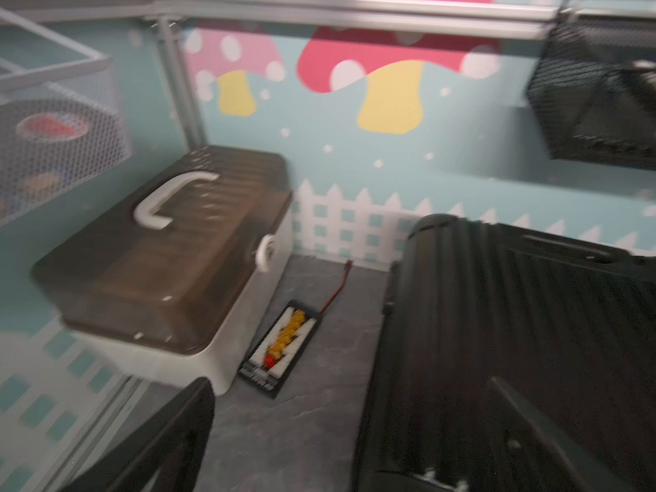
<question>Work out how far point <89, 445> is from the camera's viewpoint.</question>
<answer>38.9 centimetres.</answer>
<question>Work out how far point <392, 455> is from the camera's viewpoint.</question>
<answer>19.0 centimetres.</answer>
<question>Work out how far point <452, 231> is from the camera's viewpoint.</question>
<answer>35.2 centimetres.</answer>
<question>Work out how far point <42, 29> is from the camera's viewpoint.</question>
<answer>21.8 centimetres.</answer>
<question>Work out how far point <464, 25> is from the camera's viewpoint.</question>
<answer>33.3 centimetres.</answer>
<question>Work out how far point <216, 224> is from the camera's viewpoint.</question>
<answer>35.8 centimetres.</answer>
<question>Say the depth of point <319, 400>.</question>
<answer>40.5 centimetres.</answer>
